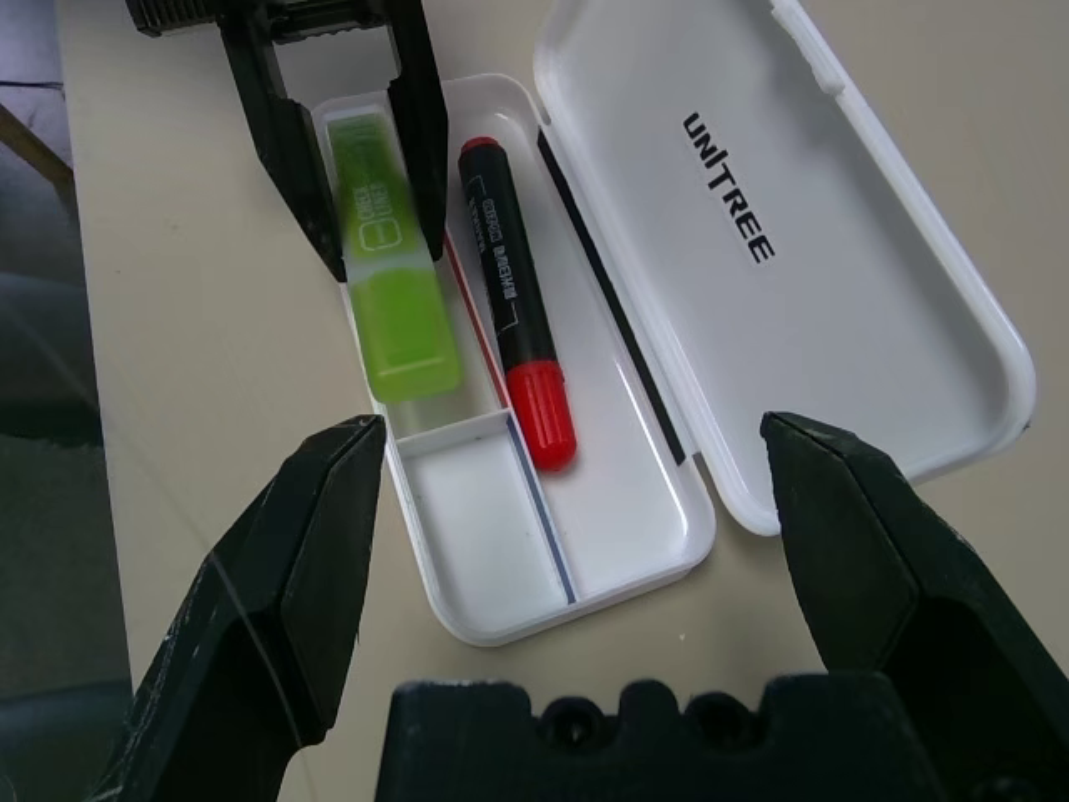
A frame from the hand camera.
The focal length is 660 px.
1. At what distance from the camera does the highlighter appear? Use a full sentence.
Seen from the camera, the highlighter lies at a depth of 189 millimetres.
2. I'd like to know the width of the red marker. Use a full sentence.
The real-world width of the red marker is close to 17 millimetres.
